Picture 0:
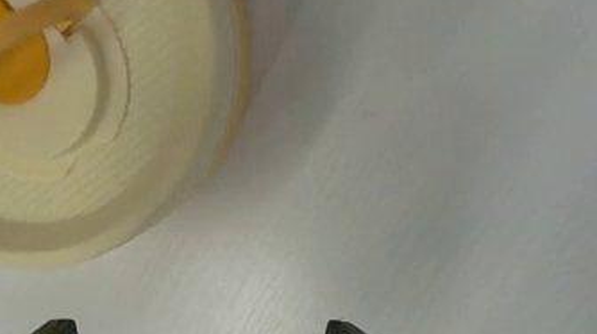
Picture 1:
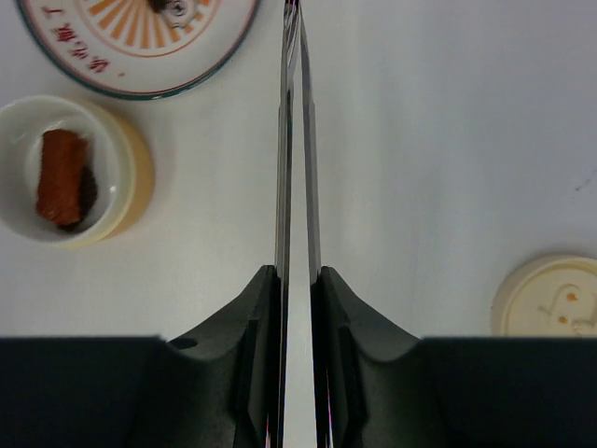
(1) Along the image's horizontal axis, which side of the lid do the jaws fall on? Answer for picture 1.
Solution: left
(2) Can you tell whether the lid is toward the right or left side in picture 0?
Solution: left
